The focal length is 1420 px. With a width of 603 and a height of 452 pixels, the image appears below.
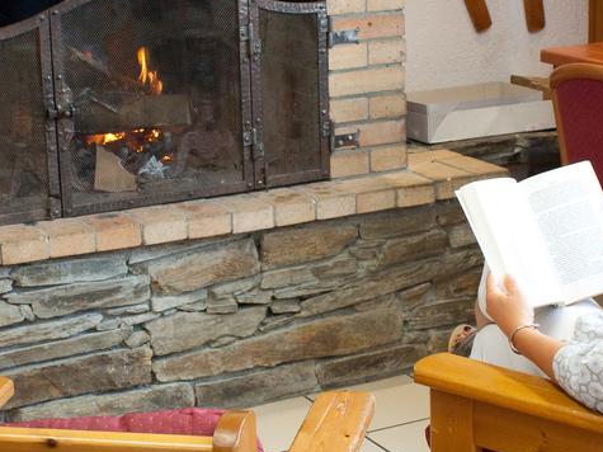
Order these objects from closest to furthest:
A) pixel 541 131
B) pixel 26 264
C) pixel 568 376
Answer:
pixel 568 376
pixel 26 264
pixel 541 131

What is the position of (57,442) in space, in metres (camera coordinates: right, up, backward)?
(-0.26, -0.23, -1.51)

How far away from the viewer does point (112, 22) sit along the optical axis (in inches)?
126

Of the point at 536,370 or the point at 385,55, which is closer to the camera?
the point at 536,370

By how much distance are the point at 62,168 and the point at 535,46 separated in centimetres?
188

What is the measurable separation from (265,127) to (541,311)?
1385 millimetres

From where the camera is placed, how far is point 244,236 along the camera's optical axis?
3348mm

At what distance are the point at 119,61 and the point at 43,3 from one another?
19.7 inches

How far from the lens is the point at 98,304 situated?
10.6ft

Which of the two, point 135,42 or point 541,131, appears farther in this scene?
point 541,131

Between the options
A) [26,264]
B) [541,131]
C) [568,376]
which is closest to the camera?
[568,376]

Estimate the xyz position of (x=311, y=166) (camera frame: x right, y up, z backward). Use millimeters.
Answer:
(25, 147, -3519)

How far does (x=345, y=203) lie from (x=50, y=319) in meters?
0.75

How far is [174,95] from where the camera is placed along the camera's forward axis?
3.32 metres

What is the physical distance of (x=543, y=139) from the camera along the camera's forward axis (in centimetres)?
398

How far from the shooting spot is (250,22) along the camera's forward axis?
3.34 m

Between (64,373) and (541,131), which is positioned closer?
(64,373)

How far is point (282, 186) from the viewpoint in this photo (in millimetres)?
3486

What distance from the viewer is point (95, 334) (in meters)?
3.24

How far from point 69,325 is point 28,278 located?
15 cm

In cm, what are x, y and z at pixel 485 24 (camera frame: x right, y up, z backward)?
(57, 62, -437)

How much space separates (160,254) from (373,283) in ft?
1.87

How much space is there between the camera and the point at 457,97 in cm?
421
